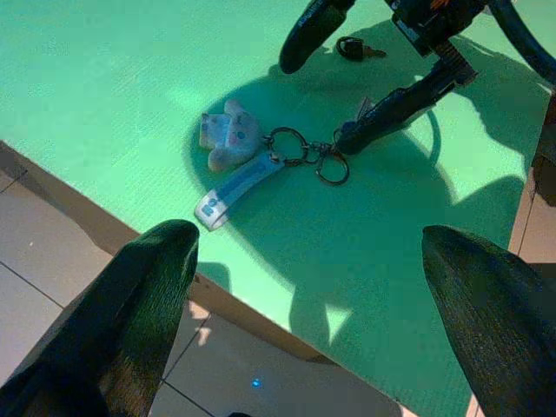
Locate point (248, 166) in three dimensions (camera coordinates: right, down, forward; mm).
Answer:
(-21, -28, 207)

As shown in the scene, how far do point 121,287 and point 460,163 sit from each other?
24.6 cm

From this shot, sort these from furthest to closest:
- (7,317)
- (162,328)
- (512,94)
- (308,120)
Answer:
(7,317) > (512,94) > (308,120) > (162,328)

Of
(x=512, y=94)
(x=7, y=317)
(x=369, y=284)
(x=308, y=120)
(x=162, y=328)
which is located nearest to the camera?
(x=162, y=328)

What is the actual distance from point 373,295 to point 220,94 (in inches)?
6.60

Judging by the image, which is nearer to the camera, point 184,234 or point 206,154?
point 184,234

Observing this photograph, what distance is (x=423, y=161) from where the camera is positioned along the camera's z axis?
0.245m

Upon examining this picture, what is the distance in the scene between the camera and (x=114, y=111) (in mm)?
226

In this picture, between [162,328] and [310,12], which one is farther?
[310,12]

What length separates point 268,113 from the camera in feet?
0.801

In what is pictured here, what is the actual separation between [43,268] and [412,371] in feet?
2.529

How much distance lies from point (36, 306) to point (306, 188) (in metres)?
0.705

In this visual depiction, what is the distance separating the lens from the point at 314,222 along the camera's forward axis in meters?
0.210

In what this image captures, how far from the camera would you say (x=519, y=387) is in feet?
0.207

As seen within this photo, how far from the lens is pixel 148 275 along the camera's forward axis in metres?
0.070

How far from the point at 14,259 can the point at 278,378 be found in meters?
0.586

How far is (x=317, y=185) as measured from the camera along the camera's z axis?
0.728 feet

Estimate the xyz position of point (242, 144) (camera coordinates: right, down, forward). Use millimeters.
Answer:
(-24, -40, 206)

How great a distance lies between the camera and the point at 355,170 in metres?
0.232

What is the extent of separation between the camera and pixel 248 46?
0.895 ft

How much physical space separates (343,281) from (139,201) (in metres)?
0.124

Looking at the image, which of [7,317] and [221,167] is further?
[7,317]

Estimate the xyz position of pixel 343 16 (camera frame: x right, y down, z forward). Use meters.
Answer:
(0.037, -0.123, 0.218)
